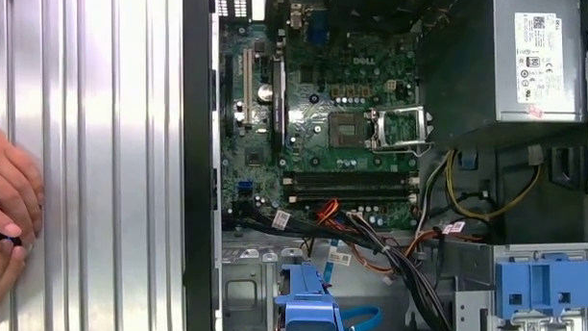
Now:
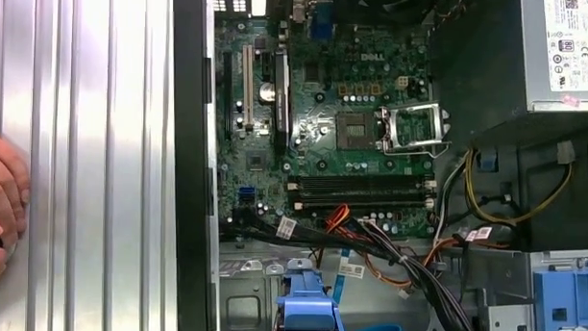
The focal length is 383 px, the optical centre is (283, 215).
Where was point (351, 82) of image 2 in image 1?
[343, 84]
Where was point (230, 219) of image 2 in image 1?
[230, 211]
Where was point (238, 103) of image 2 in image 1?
[239, 103]
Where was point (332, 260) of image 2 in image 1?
[322, 249]
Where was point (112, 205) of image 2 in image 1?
[121, 199]
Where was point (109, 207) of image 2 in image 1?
[118, 201]
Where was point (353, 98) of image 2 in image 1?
[344, 100]
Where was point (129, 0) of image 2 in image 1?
[133, 4]
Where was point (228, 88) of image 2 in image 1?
[229, 88]
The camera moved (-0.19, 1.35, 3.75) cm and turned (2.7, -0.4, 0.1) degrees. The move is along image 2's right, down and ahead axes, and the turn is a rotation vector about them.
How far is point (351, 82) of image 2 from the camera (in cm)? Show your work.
Match in image 1: (343, 84)
Lens distortion: small
Corrected for the turn = (343, 84) rotated by (-2.7, 0.4, -0.1) degrees = (345, 104)
Shift in y = 104 - 82 = 22 px
Pixels from centre = 104 - 215 = -111 px
Depth = (focal length * move down - pixels from centre * move ahead) / shift = (383 * 1.35 - (-111) * 3.75) / 22 = (517.05 - (-416.25)) / 22 = 933.3 / 22 = 42.4 cm
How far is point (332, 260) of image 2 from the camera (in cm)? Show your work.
Match in image 1: (322, 249)
Lens distortion: small
Corrected for the turn = (322, 249) rotated by (-2.7, 0.4, -0.1) degrees = (325, 267)
Shift in x = 325 - 332 = -7 px, too small to triangulate
Depth by eye: about 37.2 cm
